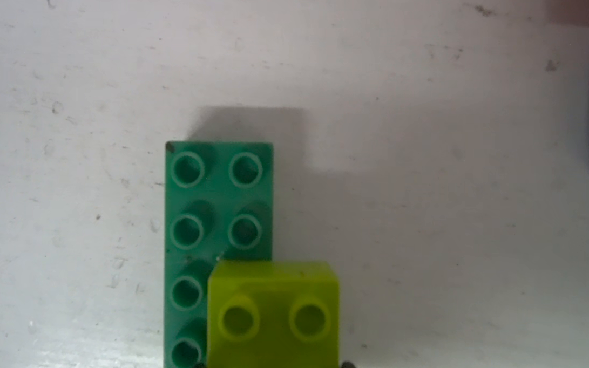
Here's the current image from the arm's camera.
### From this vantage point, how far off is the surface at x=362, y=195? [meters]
Roughly 0.115 m.

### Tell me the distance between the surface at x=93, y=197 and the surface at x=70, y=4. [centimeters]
Around 5.5 cm.

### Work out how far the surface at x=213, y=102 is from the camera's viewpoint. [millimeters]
Approximately 109 mm.

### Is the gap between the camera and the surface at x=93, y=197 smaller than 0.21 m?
Yep.

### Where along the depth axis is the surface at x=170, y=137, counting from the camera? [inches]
Around 4.3 in.

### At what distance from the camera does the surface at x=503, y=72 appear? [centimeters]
11.6 cm or so.

